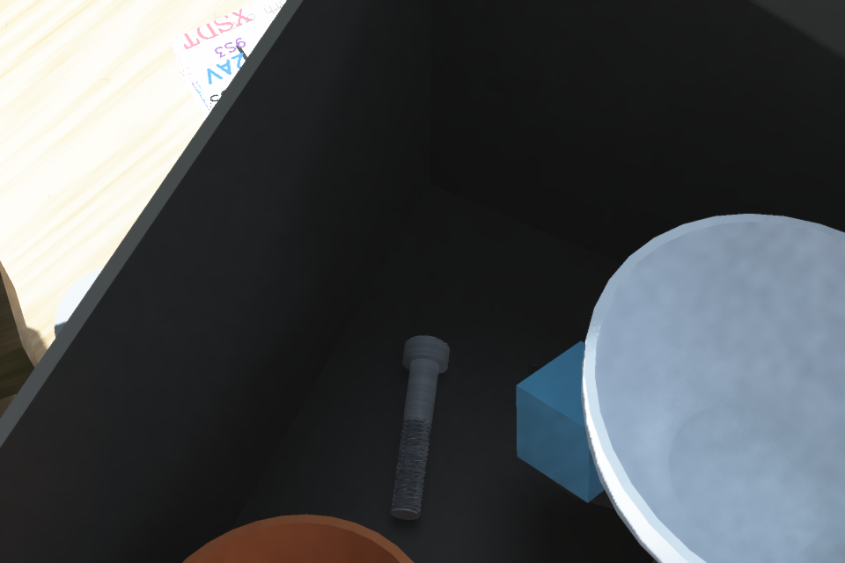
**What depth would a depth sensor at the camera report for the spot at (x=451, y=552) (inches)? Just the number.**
21.3

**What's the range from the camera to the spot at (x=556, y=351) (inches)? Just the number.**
22.9

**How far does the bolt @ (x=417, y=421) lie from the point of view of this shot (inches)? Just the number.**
21.7

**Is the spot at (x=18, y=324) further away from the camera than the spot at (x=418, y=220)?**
no

